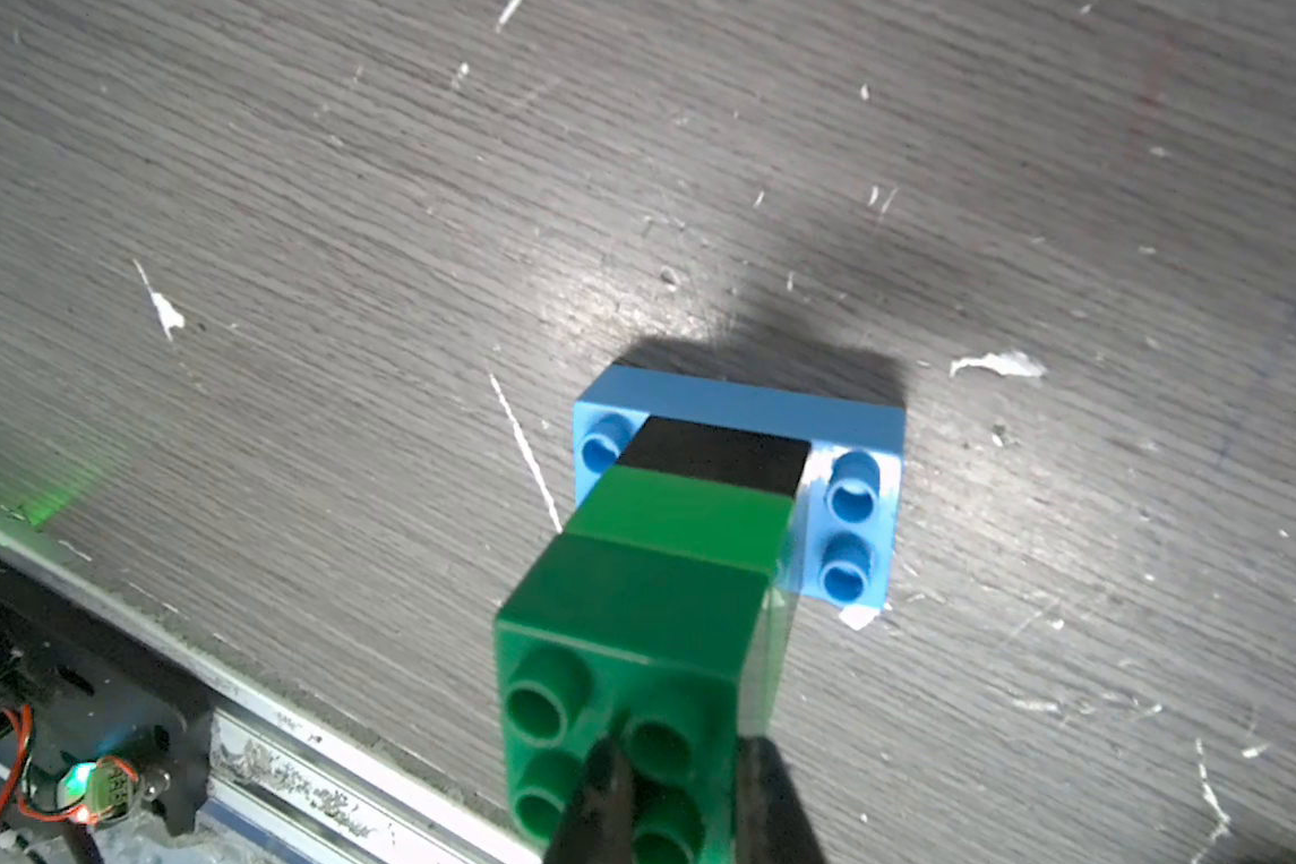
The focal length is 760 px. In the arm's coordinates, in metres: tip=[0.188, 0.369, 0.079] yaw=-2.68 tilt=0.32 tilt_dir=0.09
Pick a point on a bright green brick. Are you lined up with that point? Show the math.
Bright green brick: at (720, 523)
Going straight down, the gripper lands at: (704, 772)
Gap right in the image ≈ -0.006 m (as if seen from straight overhead; perspective puts the point's pixel right of the landing spot)
Gap up in the image ≈ 0.017 m
Image right, in the arm's axes = (cos(yaw), sin(yaw)) = (cos(-2.68), sin(-2.68)) = (-0.895, -0.445)
Image up, in the arm's axes = (-sin(yaw), cos(yaw)) = (0.445, -0.895)
Move = gap right × image right + gap up × image up = -0.006 × (-0.895, -0.445) + 0.017 × (0.445, -0.895) = (0.013, -0.013) m
Target = tip + move = (0.188, 0.369) + (0.013, -0.013) = (0.201, 0.356) m
Length of the move = √(0.013² + (-0.013)²) = 0.018 m
Lined up (within 0.02 m)? 0.018 < 0.02, so yes
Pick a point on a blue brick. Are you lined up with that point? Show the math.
Blue brick: at (856, 434)
Going straight down, the gripper lands at: (704, 772)
Gap right in the image ≈ 0.010 m
Gap up in the image ≈ 0.018 m
Image right, in the arm's axes = (cos(yaw), sin(yaw)) = (cos(-2.68), sin(-2.68)) = (-0.895, -0.445)
Image up, in the arm's axes = (-sin(yaw), cos(yaw)) = (0.445, -0.895)
Move = gap right × image right + gap up × image up = 0.010 × (-0.895, -0.445) + 0.018 × (0.445, -0.895) = (-0.001, -0.021) m
Target = tip + move = (0.188, 0.369) + (-0.001, -0.021) = (0.187, 0.348) m
Length of the move = √((-0.001)² + (-0.021)²) = 0.021 m
Lined up (within 0.02 m)? 0.021 ≥ 0.02, so no
